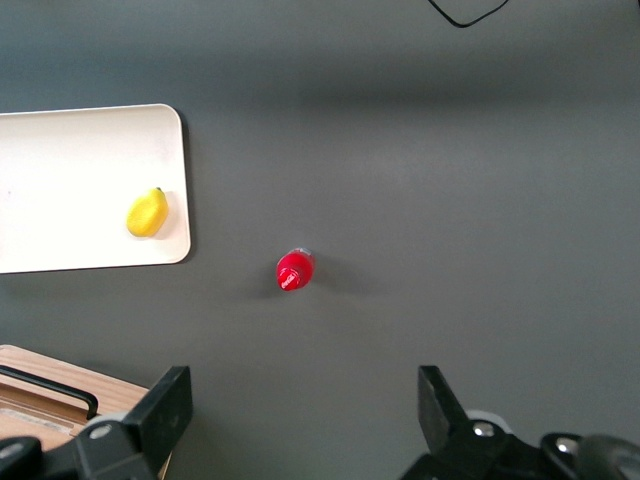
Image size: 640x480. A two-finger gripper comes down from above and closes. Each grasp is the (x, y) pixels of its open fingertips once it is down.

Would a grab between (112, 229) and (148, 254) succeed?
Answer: No

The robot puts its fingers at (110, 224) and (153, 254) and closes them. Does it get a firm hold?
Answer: No

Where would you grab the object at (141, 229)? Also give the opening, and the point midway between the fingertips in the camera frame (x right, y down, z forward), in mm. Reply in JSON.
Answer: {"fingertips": [[144, 189], [165, 234]], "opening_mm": 83, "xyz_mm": [-283, -48, 641]}

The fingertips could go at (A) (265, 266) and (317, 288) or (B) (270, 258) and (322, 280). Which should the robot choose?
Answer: A

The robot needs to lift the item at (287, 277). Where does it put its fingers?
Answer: [[275, 265], [310, 286]]

